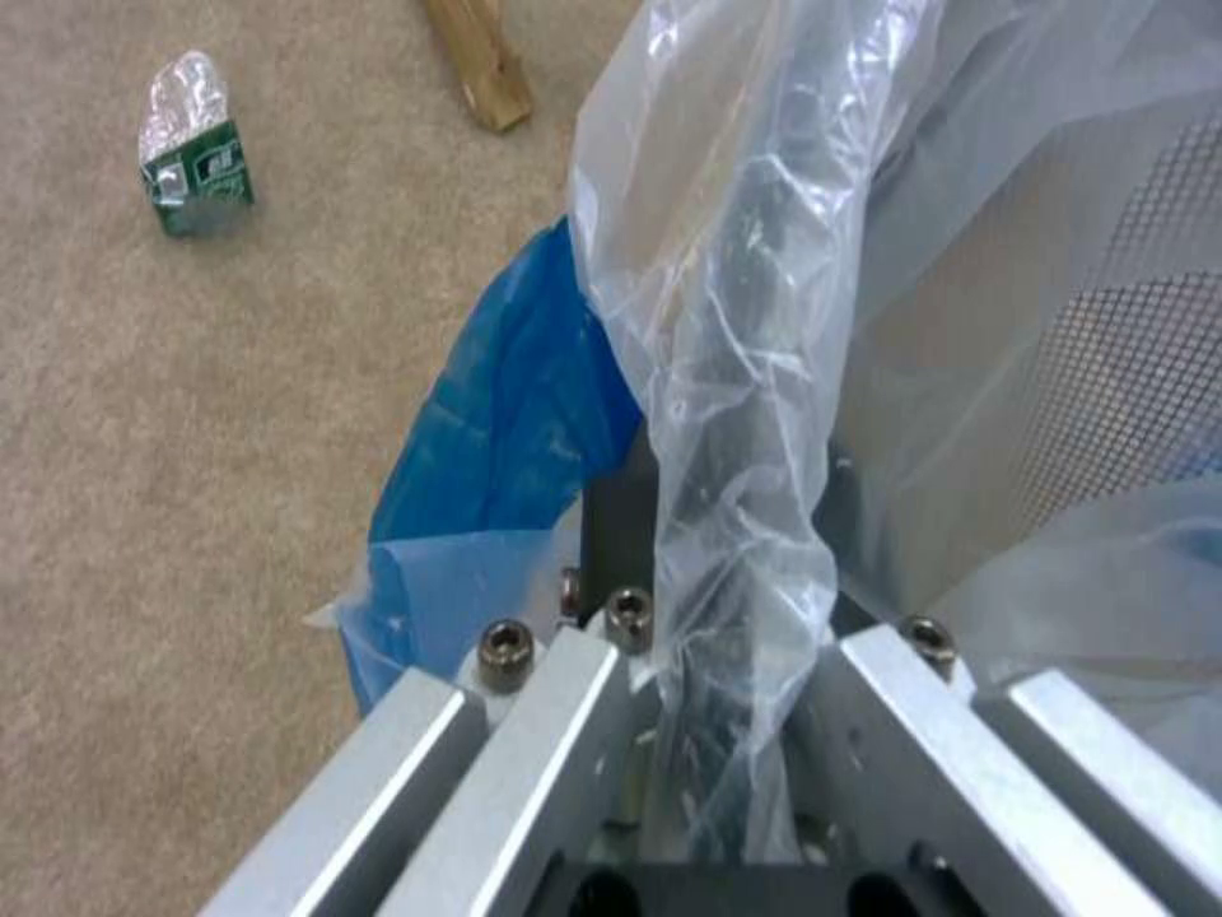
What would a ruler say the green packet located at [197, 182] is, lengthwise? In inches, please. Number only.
3.1

